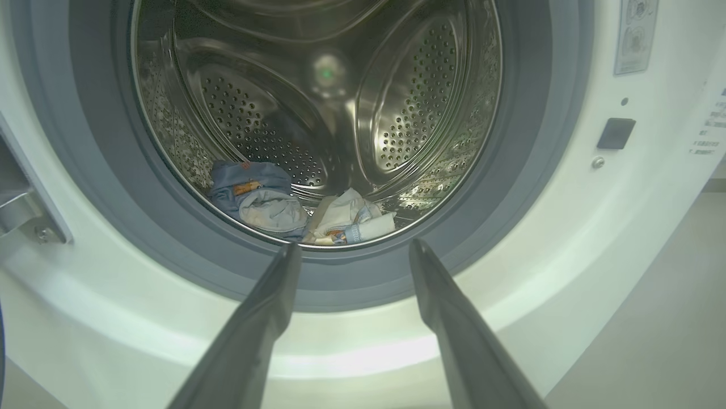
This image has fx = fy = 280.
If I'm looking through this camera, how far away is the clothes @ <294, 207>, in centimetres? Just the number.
45.8
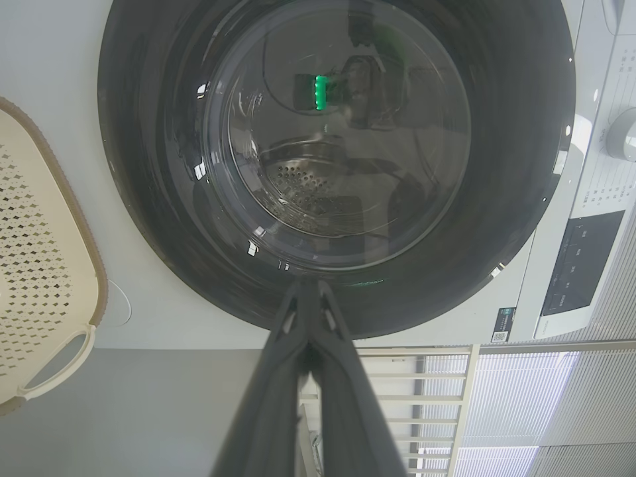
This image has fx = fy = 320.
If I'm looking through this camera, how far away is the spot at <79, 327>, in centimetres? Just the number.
40.9
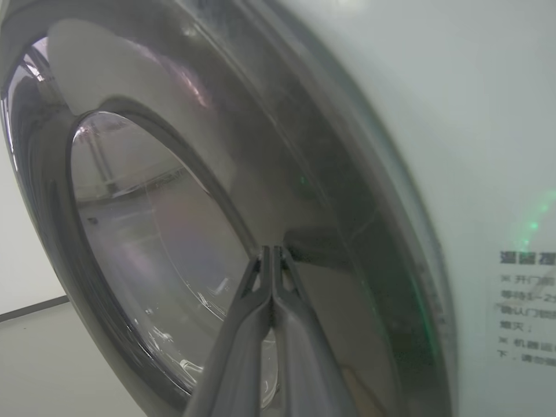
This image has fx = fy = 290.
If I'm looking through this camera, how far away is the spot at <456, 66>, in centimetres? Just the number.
9.5
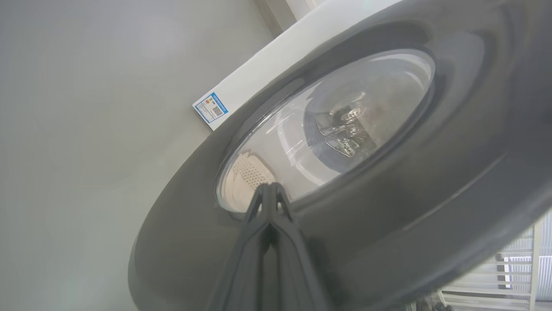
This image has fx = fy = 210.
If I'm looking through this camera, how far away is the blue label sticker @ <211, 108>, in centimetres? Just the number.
61.7
